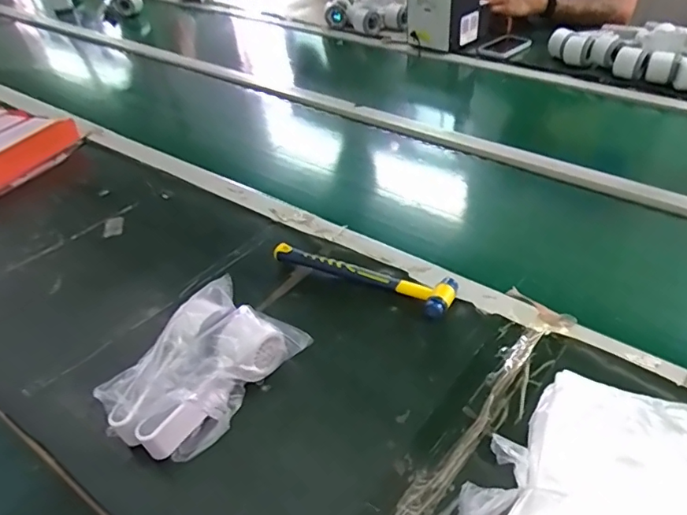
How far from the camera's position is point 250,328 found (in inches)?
21.13

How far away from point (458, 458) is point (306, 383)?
0.185m

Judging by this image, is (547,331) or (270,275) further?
(270,275)

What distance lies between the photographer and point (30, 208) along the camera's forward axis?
0.916 m

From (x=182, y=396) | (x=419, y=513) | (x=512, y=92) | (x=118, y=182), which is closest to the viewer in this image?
(x=419, y=513)

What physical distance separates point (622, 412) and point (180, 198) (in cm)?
70.9

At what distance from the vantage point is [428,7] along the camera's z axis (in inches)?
49.00

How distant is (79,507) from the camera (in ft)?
4.292

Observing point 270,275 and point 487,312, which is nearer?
point 487,312

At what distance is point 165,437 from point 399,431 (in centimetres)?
21.8

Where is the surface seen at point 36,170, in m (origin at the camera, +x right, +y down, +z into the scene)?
(-0.516, -0.140, 0.975)

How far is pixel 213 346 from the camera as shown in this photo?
526 mm

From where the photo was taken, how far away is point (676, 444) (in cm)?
37.2

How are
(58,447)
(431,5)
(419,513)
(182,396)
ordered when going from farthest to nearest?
(431,5), (58,447), (182,396), (419,513)

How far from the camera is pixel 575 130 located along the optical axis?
6.344 ft

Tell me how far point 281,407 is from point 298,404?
0.017 m

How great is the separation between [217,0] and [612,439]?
176.0cm

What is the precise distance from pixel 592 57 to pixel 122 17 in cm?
140.6

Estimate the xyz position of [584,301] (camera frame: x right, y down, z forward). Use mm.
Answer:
(304, 56, 623)

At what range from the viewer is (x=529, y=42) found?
1284 millimetres

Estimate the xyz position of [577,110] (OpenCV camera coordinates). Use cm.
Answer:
(83.2, -51.1, 182.4)

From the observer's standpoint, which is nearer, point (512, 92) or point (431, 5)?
point (431, 5)

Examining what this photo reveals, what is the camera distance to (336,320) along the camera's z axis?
2.034 ft
